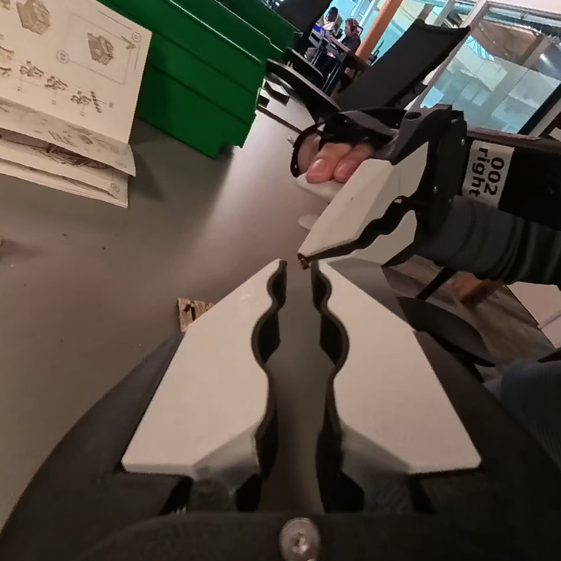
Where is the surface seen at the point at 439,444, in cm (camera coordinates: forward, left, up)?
(6.4, -3.0, -3.1)

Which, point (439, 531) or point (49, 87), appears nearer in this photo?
point (439, 531)

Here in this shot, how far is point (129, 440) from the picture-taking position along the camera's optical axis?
0.223ft

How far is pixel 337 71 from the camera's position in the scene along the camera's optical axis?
478.4 cm

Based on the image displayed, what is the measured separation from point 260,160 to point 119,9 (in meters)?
0.192

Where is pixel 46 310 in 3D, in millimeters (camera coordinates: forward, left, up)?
(167, 104, -14)

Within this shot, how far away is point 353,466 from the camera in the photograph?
6.9 centimetres

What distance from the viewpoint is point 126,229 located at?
23.4 cm

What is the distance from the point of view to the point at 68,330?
0.542 feet

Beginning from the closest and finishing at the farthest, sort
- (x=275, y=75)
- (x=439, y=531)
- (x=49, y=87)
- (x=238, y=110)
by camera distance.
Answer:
(x=439, y=531) < (x=49, y=87) < (x=238, y=110) < (x=275, y=75)

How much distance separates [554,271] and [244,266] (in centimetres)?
33.9

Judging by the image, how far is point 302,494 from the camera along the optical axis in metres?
0.159

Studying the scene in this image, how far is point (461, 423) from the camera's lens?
68mm

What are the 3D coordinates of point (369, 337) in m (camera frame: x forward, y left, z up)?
(0.092, -0.024, -0.015)

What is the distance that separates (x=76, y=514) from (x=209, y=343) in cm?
4.3

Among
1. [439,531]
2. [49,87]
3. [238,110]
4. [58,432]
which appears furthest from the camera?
[238,110]

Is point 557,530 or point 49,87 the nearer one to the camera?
point 557,530

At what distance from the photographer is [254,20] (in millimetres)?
1138

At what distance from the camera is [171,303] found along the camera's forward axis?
0.206 m

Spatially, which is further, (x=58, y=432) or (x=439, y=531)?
(x=58, y=432)

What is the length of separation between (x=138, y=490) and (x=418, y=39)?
1.430m

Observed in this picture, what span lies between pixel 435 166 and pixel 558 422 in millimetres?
258

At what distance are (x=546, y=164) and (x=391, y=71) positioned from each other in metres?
1.142
